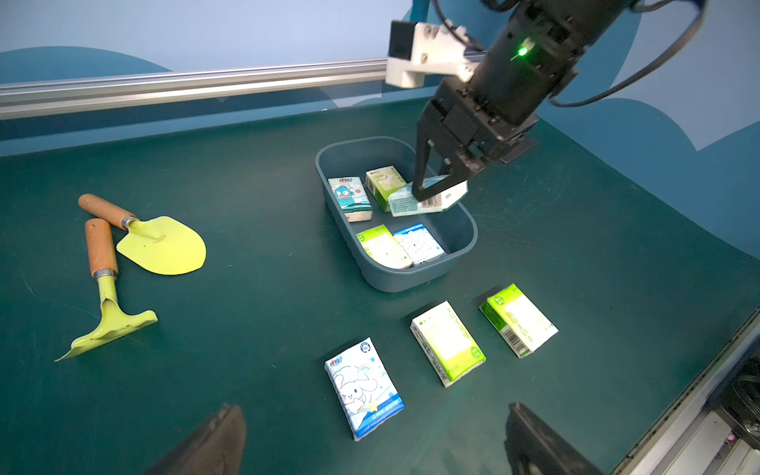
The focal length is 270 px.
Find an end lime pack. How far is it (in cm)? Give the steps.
Location: (526, 329)
Endpoints: (500, 333), (534, 305)
Apparent size = √((534 - 500)² + (333 - 305)²) = 44 px
True size ≈ 5.4 cm
Distance from the camera = focal length · true size / apparent size = 270 · 5.4 / 44 = 33.1 cm
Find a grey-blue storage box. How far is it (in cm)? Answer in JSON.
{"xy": [344, 159], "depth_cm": 42.3}
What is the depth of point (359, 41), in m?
0.537
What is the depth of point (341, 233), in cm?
38.2
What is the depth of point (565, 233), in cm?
44.0
